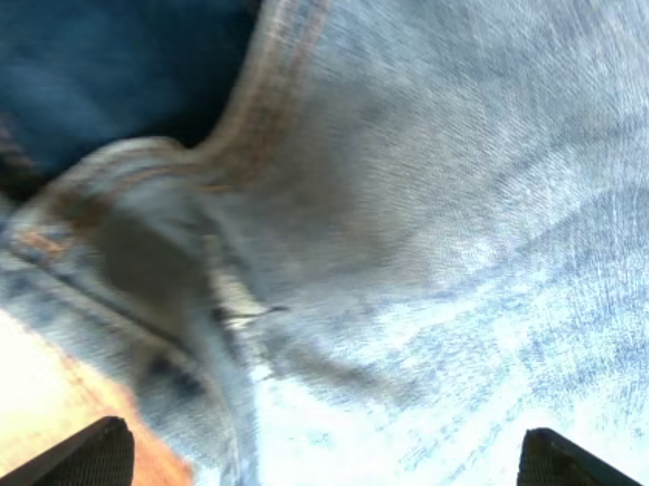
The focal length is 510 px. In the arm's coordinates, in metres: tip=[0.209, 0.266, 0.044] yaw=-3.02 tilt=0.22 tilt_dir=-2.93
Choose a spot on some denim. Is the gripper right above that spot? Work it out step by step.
Denim: at (468, 249)
Going straight down, the gripper lands at: (283, 298)
Offset right in the image ~ 0.058 m
Offset up in the image ~ 0.010 m
Image right, in the arm's axes = (cos(yaw), sin(yaw)) = (cos(-3.02), sin(-3.02)) = (-0.993, -0.121)
Image up, in the arm's axes = (-sin(yaw), cos(yaw)) = (0.121, -0.993)
Move = offset right * image right + offset up * image up = 0.058 * (-0.993, -0.121) + 0.010 * (0.121, -0.993) = (-0.056, -0.017) m
Target = tip + move = (0.209, 0.266) + (-0.056, -0.017) = (0.153, 0.249) m
Length of the move = sqrt((-0.056)**2 + (-0.017)**2) = 0.059 m
Lined up (within 0.02 m)? 0.059 >= 0.02, so no
